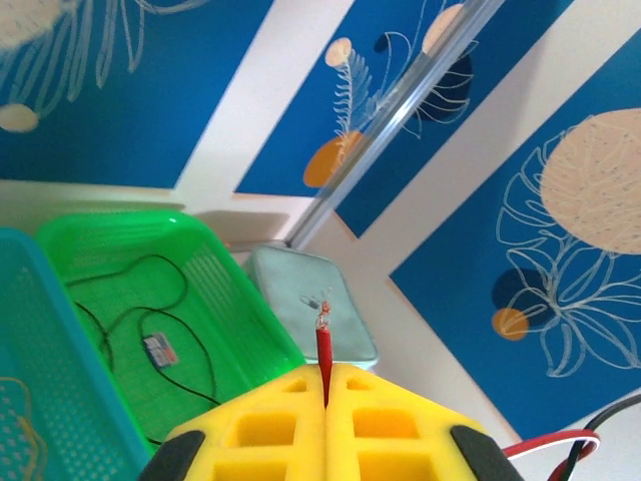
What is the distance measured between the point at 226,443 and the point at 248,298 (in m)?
0.573

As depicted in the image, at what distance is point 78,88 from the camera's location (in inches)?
17.10

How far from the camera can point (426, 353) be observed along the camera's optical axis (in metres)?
0.835

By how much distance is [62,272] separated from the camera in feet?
1.776

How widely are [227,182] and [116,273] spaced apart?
23.8cm

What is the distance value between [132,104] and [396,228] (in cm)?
56.9

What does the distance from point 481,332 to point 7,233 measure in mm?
767

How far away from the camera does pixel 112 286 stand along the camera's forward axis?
1.936 ft

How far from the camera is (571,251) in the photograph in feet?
2.207

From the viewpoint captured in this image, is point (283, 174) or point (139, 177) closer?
point (139, 177)

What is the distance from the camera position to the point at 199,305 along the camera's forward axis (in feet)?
2.148

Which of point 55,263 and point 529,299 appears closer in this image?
point 55,263

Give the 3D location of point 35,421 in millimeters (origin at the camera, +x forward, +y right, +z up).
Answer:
(416, -305, -194)

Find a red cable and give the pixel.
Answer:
[323, 346]

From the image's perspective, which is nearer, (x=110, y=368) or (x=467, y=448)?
(x=467, y=448)

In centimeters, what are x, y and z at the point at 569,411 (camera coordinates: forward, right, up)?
(68.4, 43.6, -30.1)

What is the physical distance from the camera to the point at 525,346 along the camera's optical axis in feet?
2.367

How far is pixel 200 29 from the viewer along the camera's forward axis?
1.525ft
